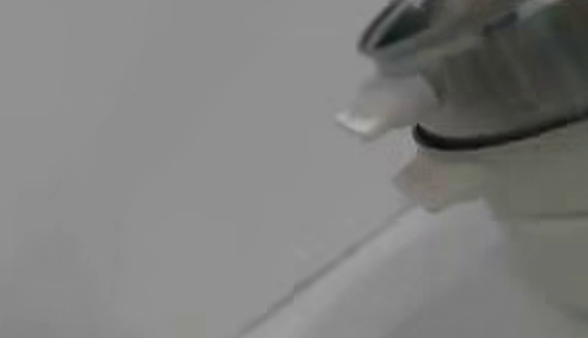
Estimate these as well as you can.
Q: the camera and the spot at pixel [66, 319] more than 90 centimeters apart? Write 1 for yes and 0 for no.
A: 0
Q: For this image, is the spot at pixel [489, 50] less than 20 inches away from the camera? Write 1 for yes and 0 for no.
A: 1
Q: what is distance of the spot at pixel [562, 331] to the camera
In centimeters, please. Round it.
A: ~43 centimeters
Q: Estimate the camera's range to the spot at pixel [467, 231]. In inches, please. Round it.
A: ~24 inches
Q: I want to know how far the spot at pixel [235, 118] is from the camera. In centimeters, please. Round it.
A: ~70 centimeters
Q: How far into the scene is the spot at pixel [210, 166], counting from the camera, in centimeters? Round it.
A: ~70 centimeters
